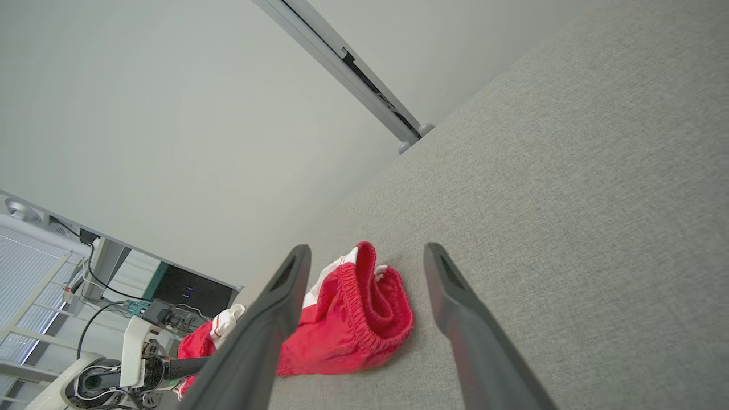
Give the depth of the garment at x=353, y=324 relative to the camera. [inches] 9.1 inches.
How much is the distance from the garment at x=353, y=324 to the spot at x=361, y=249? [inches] 2.7 inches.
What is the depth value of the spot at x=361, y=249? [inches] 10.7 inches.
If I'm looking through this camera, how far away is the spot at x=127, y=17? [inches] 21.7 inches.
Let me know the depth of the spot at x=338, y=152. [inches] 29.6 inches.
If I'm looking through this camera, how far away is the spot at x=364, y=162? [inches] 30.3 inches.
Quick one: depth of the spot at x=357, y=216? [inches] 17.7 inches.
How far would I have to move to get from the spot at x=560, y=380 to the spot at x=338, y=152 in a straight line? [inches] 26.1 inches.
